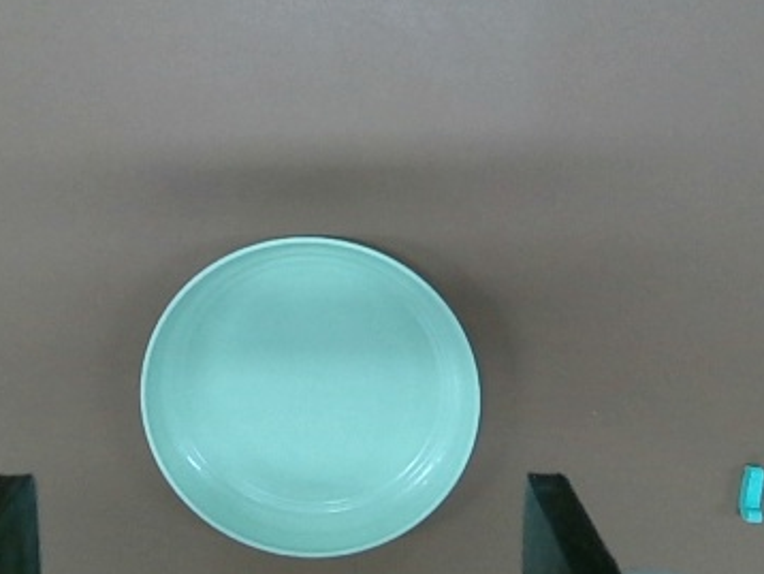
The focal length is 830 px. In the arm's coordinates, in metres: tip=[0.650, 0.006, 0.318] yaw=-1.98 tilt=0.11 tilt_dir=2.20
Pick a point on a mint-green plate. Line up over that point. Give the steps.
Mint-green plate: pixel (312, 389)
Going straight down, the gripper lands at: (348, 184)
Offset right in the image ≈ -0.022 m
Offset up in the image ≈ -0.124 m
Image right, in the arm's axes = (cos(yaw), sin(yaw)) = (cos(-1.98), sin(-1.98)) = (-0.398, -0.917)
Image up, in the arm's axes = (-sin(yaw), cos(yaw)) = (0.917, -0.398)
Move = offset right × image right + offset up × image up = -0.022 × (-0.398, -0.917) + (-0.124) × (0.917, -0.398) = (-0.105, 0.070) m
Target = tip + move = (0.650, 0.006) + (-0.105, 0.070) = (0.545, 0.076) m
Distance to move = √((-0.105)² + 0.070²) = 0.126 m
Already lined up (within 0.02 m)? 0.126 ≥ 0.02, so no
